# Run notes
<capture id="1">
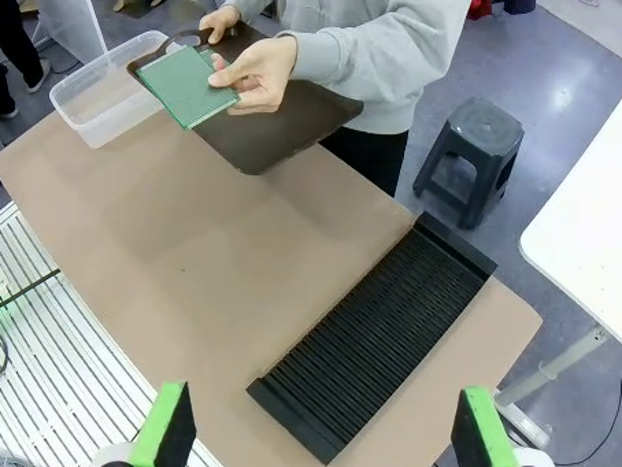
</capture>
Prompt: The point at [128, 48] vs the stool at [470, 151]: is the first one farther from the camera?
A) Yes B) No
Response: B) No

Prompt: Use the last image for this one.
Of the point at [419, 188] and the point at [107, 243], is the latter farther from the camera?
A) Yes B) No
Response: B) No

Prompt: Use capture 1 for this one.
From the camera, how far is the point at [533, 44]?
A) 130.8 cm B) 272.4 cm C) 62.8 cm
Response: B) 272.4 cm

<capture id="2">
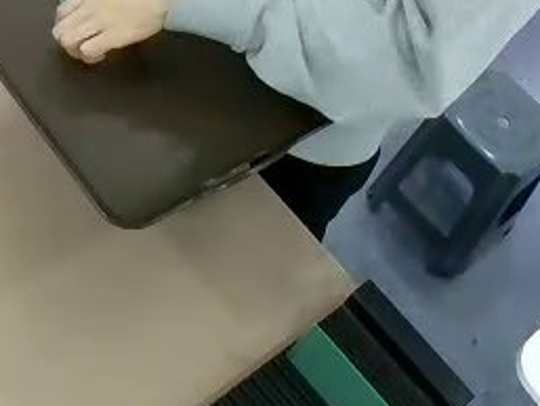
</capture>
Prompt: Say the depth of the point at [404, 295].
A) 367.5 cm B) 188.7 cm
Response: B) 188.7 cm

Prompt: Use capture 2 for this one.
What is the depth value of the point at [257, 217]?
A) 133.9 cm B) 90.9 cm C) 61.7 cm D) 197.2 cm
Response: B) 90.9 cm

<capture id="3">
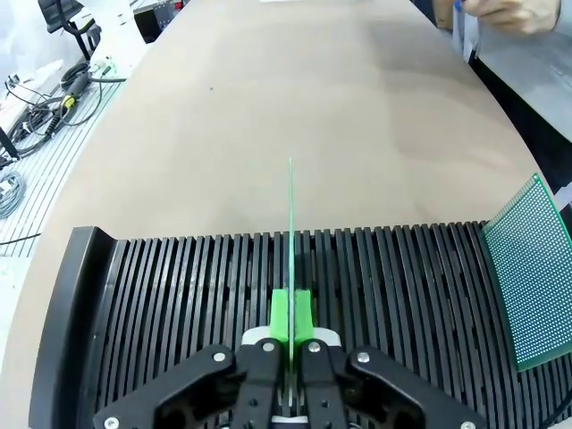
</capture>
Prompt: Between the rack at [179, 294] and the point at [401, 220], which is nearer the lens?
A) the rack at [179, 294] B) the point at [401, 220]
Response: A) the rack at [179, 294]

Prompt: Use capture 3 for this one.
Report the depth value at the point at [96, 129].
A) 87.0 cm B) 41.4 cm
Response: B) 41.4 cm

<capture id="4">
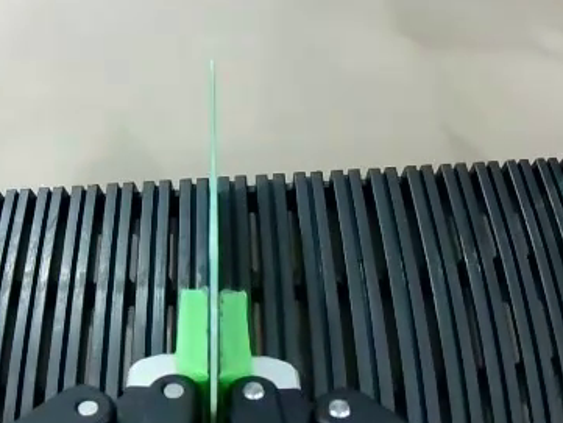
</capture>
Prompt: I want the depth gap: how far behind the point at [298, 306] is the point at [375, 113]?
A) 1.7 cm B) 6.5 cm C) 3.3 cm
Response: B) 6.5 cm

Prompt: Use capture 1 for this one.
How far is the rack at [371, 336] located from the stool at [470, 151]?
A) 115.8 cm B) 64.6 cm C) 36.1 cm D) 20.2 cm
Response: A) 115.8 cm

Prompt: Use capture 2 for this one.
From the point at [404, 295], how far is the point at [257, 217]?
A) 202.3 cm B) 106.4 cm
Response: B) 106.4 cm

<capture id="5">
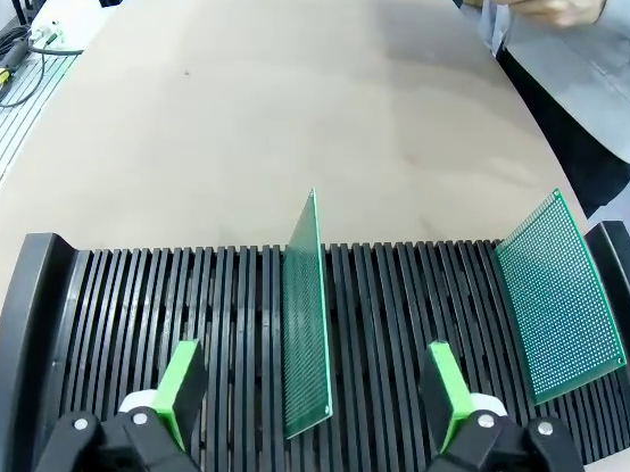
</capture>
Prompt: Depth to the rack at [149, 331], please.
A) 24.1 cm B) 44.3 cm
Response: A) 24.1 cm

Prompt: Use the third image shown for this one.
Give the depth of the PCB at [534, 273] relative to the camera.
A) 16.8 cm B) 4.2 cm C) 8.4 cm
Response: A) 16.8 cm

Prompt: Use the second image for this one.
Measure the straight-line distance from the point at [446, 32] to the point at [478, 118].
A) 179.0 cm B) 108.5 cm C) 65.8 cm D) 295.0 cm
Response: B) 108.5 cm

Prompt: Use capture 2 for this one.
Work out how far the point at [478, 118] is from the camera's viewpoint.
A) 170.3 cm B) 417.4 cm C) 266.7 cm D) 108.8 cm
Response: A) 170.3 cm

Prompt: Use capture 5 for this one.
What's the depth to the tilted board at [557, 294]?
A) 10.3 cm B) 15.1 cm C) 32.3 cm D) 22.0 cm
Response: D) 22.0 cm

